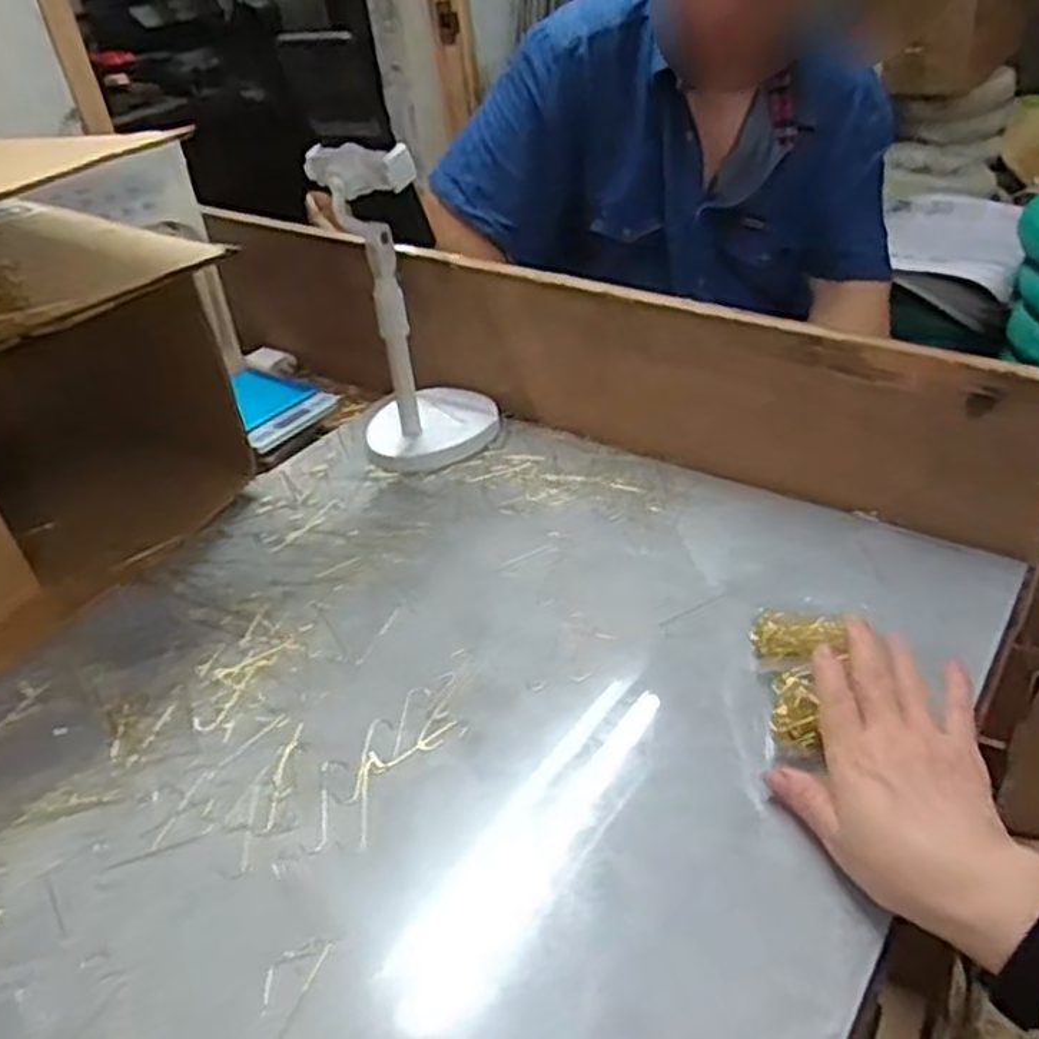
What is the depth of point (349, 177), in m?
0.729
